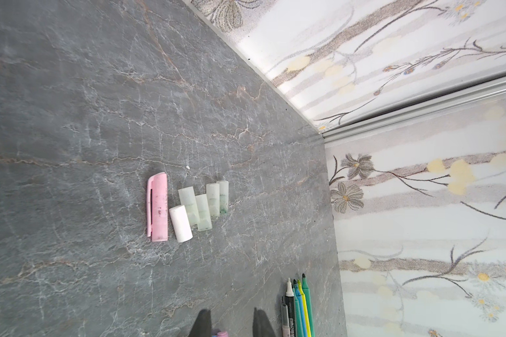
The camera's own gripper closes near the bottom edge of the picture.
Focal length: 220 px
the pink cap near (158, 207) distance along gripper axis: 4.1 in.
